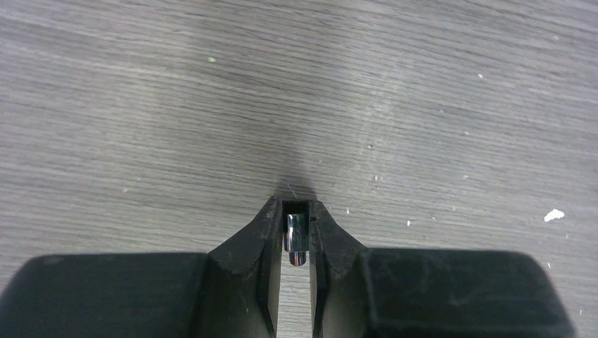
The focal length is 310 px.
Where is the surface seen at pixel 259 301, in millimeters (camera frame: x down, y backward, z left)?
(28, -65, 8)

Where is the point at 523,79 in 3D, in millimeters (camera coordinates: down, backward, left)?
(-41, -133, -99)

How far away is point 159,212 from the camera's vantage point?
0.148 meters

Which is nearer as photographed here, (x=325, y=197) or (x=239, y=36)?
(x=239, y=36)

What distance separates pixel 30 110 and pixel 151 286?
0.450 feet

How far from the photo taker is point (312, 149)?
0.459 feet

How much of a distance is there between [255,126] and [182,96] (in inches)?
1.28

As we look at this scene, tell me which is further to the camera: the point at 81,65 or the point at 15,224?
the point at 15,224

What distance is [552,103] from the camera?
0.139 meters

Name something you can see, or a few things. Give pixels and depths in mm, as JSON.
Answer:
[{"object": "small dark shiny pen cap", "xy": [296, 236], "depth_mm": 146}]

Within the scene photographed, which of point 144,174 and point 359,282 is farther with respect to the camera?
point 144,174

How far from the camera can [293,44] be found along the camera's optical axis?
0.396 feet

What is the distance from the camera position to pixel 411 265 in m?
0.033

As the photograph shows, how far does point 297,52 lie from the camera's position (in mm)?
122

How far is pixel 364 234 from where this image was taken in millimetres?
162

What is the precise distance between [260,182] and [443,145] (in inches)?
3.49

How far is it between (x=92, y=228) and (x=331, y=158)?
122 millimetres

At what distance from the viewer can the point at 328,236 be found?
0.313 feet
